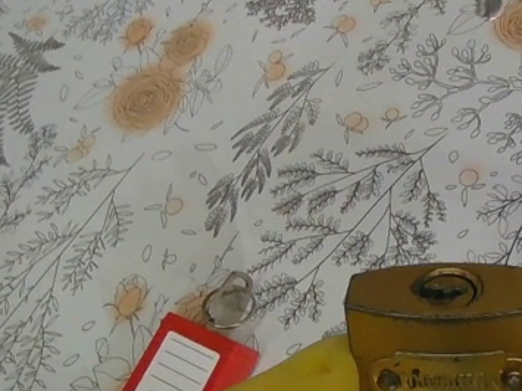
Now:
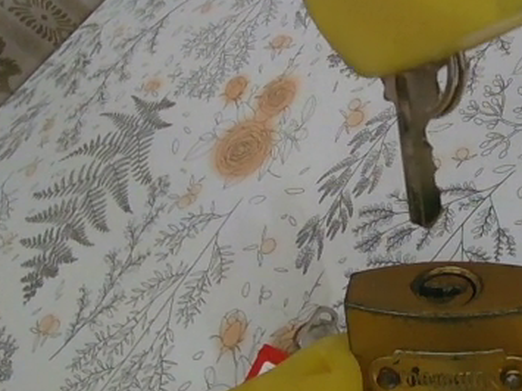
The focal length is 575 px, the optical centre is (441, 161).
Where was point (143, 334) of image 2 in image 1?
[20, 302]
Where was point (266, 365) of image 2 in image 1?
[172, 336]
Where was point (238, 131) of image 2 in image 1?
[141, 79]
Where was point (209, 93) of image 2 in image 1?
[106, 35]
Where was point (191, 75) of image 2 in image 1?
[85, 14]
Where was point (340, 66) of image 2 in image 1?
[260, 15]
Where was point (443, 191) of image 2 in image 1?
[370, 153]
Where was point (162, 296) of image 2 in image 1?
[45, 259]
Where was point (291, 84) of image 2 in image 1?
[204, 31]
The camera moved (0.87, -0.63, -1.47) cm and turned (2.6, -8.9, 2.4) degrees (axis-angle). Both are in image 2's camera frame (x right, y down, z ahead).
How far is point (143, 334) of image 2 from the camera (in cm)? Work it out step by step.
Match in image 1: (20, 302)
Lens distortion: too large to triangulate
Estimated depth ≈ 31.2 cm
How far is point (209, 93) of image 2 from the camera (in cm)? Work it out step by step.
Match in image 1: (106, 35)
Lens distortion: small
With the camera's turn undone = (106, 35) rotated by (-2.6, 8.9, -2.4) degrees = (215, 81)
Parallax in y = 81 − 93 = -12 px
Pixels from centre = 81 − 161 = -80 px
Depth = (focal length × move down − pixels from centre × move ahead) / parallax = (575 × (-0.63) − (-80) × (-1.47)) / (-12) = (-362.25 − 117.6) / (-12) = -479.85 / (-12) = 40.0 cm
